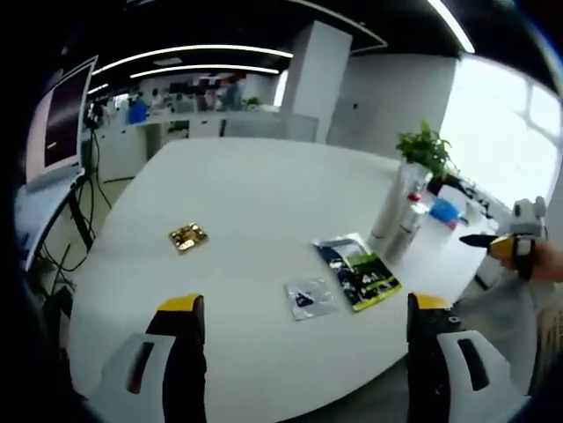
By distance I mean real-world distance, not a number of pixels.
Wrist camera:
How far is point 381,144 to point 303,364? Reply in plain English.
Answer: That's roughly 2.93 m.
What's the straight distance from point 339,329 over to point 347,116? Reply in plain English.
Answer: Roughly 3.44 m.
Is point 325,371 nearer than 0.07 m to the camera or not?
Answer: no
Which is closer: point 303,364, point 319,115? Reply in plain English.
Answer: point 303,364
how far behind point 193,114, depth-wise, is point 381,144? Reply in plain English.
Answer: It's 0.46 m farther away.
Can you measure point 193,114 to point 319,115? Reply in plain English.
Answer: I'd say 1.91 m.
